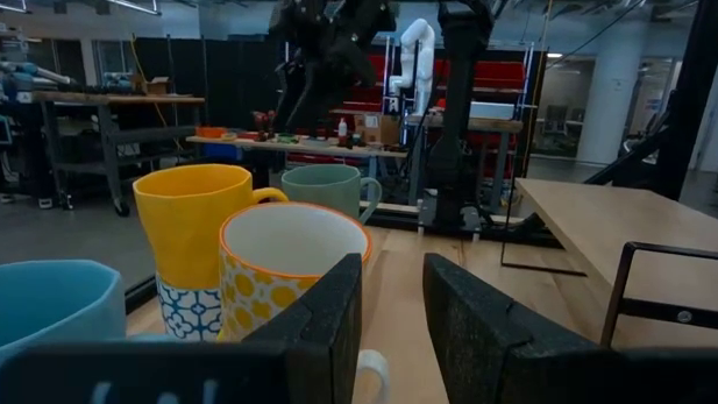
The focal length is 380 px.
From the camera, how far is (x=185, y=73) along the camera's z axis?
465.1 cm

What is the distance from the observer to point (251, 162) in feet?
11.35

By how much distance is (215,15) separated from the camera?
4.93 m

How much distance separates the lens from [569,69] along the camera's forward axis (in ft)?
15.24

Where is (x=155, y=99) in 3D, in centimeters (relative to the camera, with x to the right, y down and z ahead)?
(-200.1, -100.6, 373.4)

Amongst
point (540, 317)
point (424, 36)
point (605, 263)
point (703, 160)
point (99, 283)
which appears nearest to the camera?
point (540, 317)

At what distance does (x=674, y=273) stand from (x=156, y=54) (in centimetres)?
555.3

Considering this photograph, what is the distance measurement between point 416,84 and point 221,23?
3.44m

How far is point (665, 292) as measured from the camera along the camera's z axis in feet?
0.74

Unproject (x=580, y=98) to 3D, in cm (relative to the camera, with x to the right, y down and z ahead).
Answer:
(276.8, -129.4, 466.0)

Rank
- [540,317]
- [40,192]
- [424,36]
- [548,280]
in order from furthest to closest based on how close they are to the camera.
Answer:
[40,192] > [424,36] > [548,280] > [540,317]

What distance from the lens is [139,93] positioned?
4.10m

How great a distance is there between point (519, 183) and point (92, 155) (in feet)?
14.17

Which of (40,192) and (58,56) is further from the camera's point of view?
(58,56)

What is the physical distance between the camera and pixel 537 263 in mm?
645

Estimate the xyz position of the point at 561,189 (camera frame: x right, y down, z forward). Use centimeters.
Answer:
(29.6, -1.9, 54.3)

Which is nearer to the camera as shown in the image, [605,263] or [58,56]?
[605,263]

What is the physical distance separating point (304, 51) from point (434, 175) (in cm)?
38.2

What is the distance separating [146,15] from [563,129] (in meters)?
5.57

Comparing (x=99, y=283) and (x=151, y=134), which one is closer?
(x=99, y=283)

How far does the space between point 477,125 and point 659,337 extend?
2.49 meters

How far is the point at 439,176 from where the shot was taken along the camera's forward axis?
0.73m

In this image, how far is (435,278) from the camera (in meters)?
0.09
